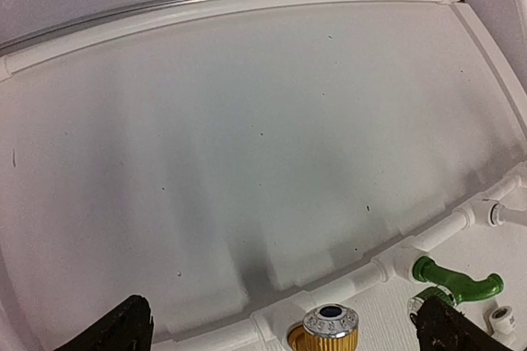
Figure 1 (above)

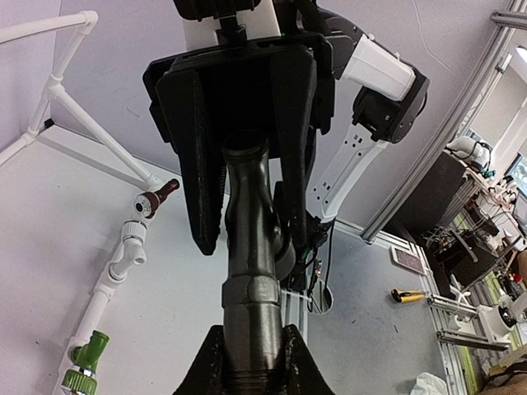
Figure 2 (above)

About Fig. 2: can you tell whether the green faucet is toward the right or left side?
Left.

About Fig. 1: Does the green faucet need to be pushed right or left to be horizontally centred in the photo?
Left.

